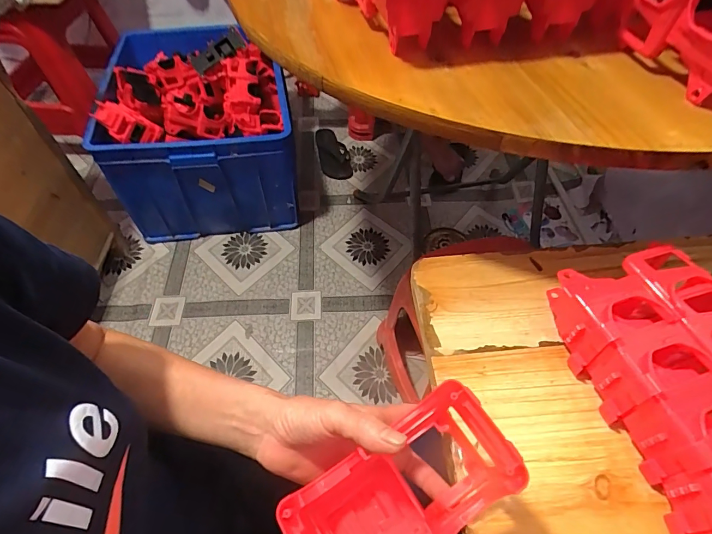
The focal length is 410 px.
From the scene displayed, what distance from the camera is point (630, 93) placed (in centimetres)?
45.9

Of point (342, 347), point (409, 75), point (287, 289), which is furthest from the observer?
point (287, 289)

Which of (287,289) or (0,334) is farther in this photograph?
(287,289)

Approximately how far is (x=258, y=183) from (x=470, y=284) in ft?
2.530

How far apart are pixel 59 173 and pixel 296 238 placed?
0.600 meters

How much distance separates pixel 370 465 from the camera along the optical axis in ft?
1.041

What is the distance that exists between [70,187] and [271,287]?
21.10 inches

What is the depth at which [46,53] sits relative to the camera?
3.871 feet

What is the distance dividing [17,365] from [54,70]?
4.565 ft

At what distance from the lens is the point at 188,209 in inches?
44.09

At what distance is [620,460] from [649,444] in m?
0.036

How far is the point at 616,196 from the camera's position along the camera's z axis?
4.033ft

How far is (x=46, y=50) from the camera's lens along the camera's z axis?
3.857ft

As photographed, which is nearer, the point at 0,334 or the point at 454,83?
the point at 0,334

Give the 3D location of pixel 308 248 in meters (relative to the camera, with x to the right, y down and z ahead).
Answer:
(-0.142, -0.054, 1.217)

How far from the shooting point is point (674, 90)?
1.415ft

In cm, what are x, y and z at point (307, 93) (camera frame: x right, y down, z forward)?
(-18.8, -66.7, 156.6)

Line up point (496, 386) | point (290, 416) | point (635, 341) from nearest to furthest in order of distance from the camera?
point (290, 416) < point (635, 341) < point (496, 386)

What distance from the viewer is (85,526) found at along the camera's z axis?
0.688 feet

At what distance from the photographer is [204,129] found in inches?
40.92

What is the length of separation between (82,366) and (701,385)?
461 millimetres

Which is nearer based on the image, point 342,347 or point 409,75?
point 409,75

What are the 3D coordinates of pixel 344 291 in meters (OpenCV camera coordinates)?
(-0.033, 0.068, 1.124)
